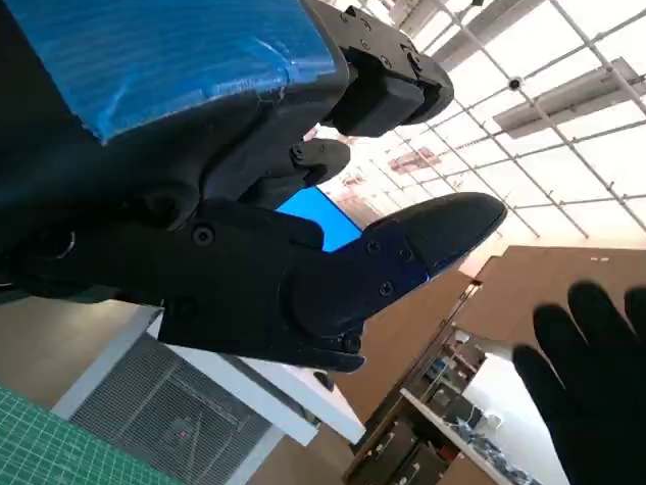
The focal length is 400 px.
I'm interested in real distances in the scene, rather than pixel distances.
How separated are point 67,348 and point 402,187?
163.91 inches

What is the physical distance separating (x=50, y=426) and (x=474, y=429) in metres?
2.438

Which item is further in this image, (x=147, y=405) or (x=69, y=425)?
(x=147, y=405)

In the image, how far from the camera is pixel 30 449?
0.297 metres

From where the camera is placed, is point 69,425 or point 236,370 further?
point 236,370

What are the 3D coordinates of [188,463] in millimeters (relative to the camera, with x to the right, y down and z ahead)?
(-347, 568, 1017)

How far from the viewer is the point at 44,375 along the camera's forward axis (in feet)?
4.414

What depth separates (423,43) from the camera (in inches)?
134.23

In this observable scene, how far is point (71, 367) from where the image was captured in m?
1.486

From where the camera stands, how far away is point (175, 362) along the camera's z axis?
105.7 cm

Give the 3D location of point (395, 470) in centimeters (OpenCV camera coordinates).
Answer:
(41.2, 129.4, 225.5)

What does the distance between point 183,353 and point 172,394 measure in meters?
0.212

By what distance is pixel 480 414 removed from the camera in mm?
2367

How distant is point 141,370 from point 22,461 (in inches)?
32.39

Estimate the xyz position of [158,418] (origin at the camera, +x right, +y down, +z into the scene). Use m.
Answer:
(-0.429, 0.459, 1.032)

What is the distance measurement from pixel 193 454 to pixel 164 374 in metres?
0.219

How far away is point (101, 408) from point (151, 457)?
180 millimetres

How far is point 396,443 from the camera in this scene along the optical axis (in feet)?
7.796

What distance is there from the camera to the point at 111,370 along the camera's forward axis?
1.029m

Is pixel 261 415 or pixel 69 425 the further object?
pixel 261 415

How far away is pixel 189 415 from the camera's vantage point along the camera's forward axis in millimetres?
1040
